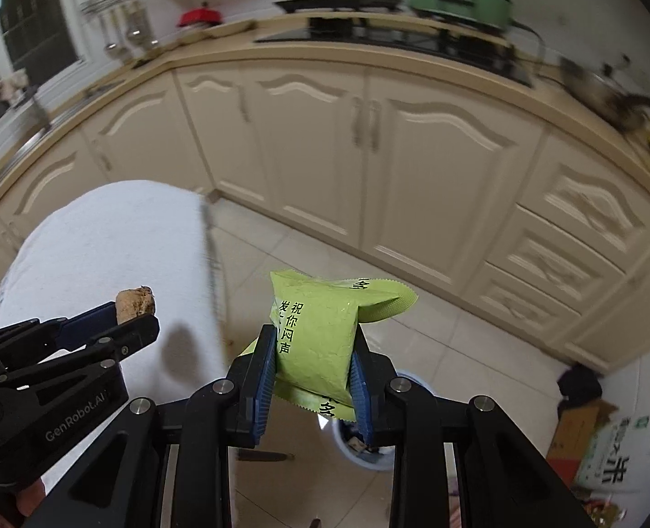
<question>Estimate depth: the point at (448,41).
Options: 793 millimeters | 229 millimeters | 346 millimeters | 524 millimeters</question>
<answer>524 millimeters</answer>
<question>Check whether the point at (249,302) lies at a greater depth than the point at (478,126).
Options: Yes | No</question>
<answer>Yes</answer>
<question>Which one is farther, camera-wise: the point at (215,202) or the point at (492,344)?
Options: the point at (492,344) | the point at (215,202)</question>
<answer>the point at (215,202)</answer>
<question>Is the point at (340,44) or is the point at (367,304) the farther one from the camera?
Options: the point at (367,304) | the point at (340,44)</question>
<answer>the point at (340,44)</answer>
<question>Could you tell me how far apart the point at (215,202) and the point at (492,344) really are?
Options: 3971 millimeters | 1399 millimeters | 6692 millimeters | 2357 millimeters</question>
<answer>1399 millimeters</answer>
